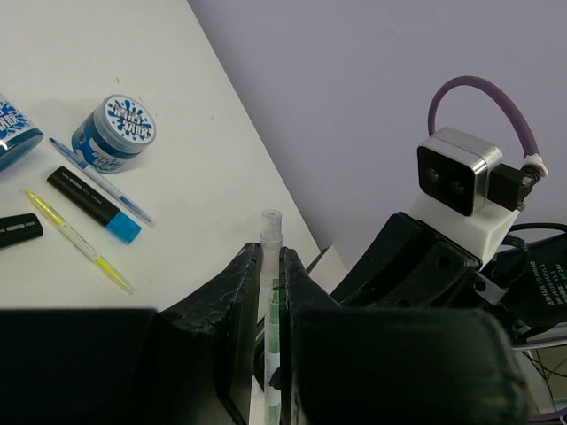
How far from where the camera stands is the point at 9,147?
11.01 inches

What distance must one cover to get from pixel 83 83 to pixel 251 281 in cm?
43.9

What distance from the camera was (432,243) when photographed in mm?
211

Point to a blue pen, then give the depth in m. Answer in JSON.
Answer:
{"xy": [102, 181], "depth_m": 0.392}

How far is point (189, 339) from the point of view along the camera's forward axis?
4.6cm

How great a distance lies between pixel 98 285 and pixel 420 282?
30.9 cm

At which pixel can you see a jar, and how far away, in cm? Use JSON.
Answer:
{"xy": [113, 133], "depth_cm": 35.6}

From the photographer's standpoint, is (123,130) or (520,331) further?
(123,130)

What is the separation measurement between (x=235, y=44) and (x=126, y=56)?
29.5cm

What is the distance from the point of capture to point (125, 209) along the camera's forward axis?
410 mm

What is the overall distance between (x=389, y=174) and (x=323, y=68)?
0.803 ft

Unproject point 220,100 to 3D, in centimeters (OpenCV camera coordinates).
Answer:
(-12.2, -22.2, 66.7)

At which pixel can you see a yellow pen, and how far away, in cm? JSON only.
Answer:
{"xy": [78, 242], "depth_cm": 34.6}

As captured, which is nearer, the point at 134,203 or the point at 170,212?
the point at 134,203

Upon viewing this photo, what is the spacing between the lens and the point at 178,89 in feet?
1.90

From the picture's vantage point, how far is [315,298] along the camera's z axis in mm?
88

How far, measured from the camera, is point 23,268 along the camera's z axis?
1.000 feet

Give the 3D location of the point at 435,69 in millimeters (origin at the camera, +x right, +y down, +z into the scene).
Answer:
(264, -255, 600)

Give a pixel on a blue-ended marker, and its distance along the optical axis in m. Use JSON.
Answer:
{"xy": [93, 204], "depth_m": 0.366}

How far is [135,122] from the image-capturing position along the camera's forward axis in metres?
0.38

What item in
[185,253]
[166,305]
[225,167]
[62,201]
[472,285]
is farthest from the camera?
[225,167]
